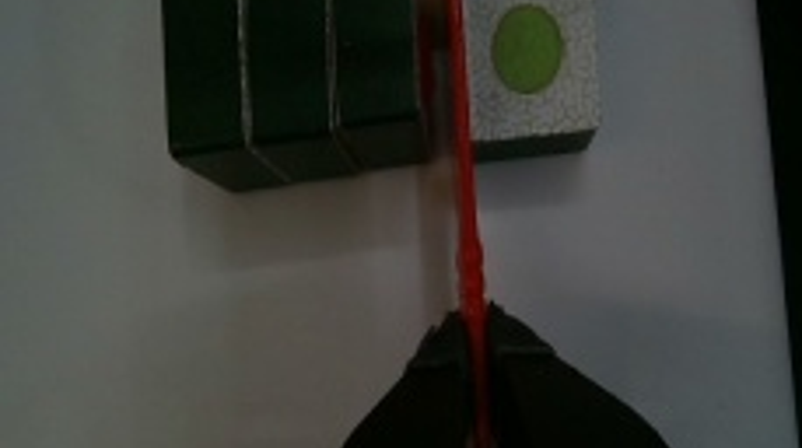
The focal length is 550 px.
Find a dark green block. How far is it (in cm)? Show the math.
Pixel: (376, 12)
Opposite edges: (339, 55), (419, 48)
Size in pixels = sqrt((419 - 339)**2 + (55 - 48)**2) = 80 px
True size ~ 1.9 cm
Depth = focal length * true size / size in pixels = 550 * 1.9 / 80 = 13.1 cm
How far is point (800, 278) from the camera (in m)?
0.153
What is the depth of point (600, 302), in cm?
16.1
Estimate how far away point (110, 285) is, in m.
0.168
